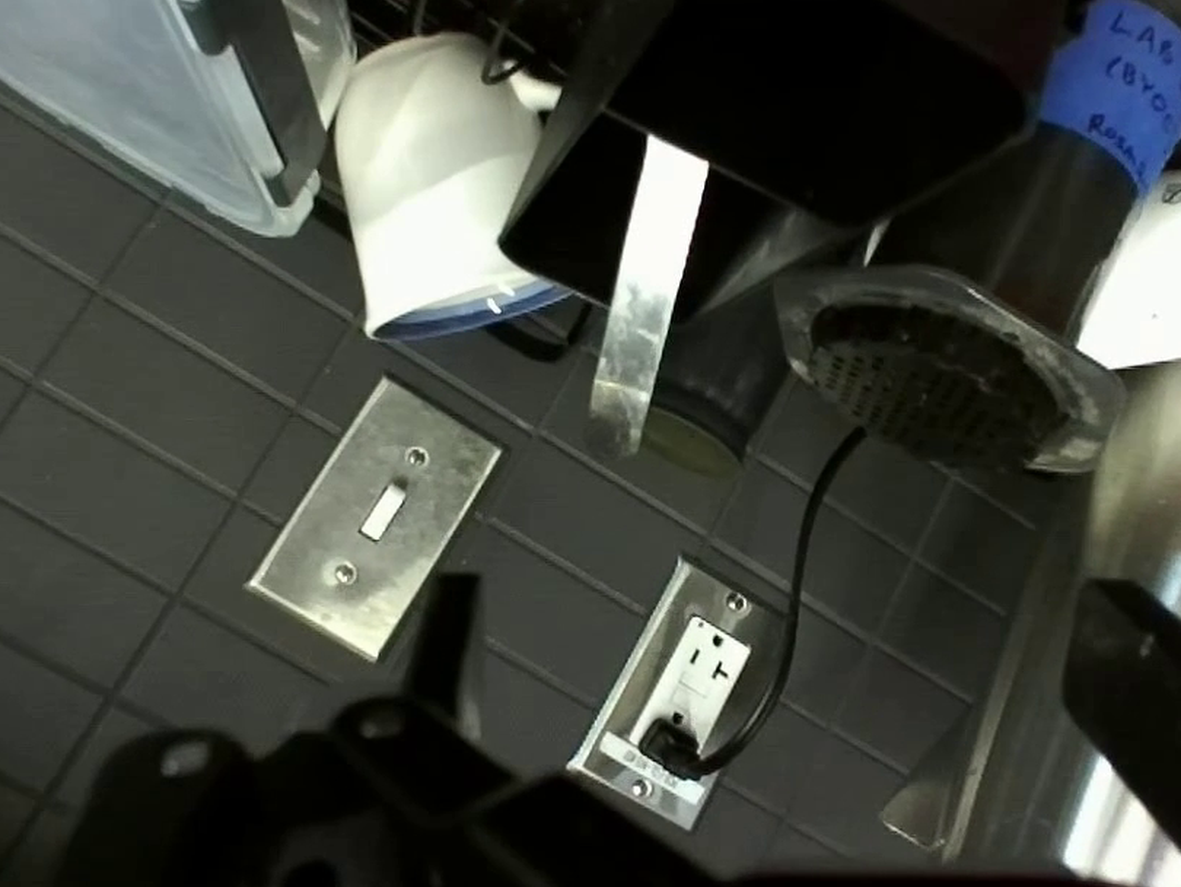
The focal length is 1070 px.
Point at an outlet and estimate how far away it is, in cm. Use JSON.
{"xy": [702, 670], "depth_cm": 50.5}
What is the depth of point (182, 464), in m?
0.463
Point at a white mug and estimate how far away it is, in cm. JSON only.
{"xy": [435, 175], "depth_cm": 37.1}
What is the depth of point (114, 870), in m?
0.090
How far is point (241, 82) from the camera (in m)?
0.273
